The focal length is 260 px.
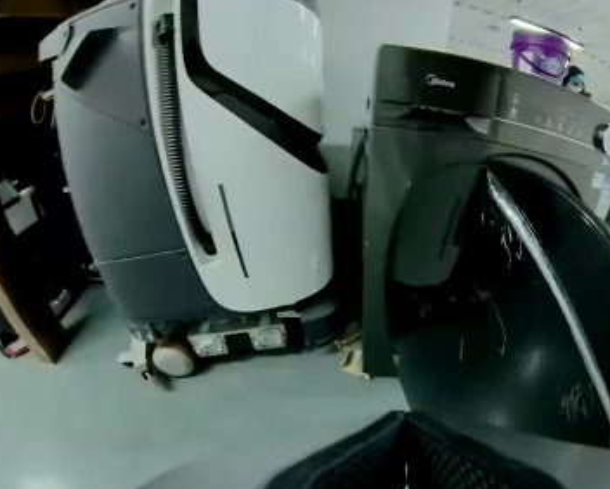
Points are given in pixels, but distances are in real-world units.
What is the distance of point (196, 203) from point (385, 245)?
1.389ft

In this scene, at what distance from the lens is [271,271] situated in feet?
2.331

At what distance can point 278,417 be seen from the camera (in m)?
0.684

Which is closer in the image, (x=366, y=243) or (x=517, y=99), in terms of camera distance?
(x=517, y=99)

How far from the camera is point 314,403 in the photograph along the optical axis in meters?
0.703

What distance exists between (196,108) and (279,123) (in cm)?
17.4

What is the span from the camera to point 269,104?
56.7 cm

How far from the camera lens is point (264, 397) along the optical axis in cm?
74.8

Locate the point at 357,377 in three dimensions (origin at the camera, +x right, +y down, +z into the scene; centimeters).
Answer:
(14.7, 41.7, 75.1)

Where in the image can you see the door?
(543, 312)

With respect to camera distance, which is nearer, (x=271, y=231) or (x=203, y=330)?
(x=271, y=231)

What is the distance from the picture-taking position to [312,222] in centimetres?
70.8

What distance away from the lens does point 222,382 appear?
2.689ft

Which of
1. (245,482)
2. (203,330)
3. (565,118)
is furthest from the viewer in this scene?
(203,330)

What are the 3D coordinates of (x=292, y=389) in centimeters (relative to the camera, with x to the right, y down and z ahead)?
(-6.2, 44.0, 75.9)

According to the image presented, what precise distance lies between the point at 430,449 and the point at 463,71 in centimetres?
49.6

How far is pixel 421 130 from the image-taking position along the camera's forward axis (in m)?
0.403

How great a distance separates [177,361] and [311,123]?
0.795 metres
